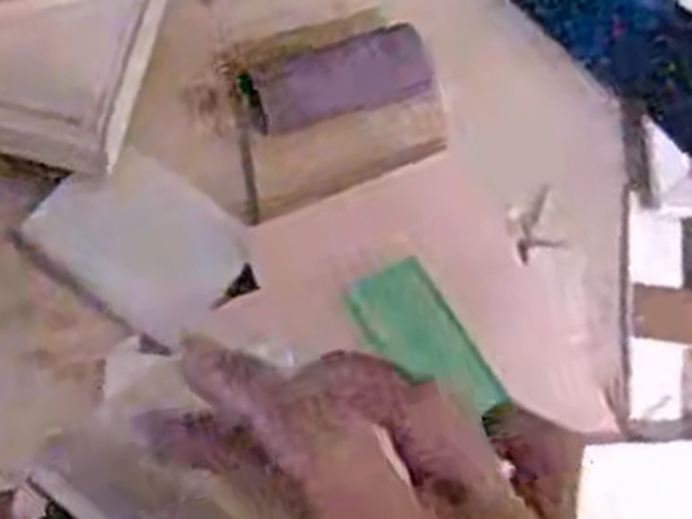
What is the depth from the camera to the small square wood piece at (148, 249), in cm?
68.3
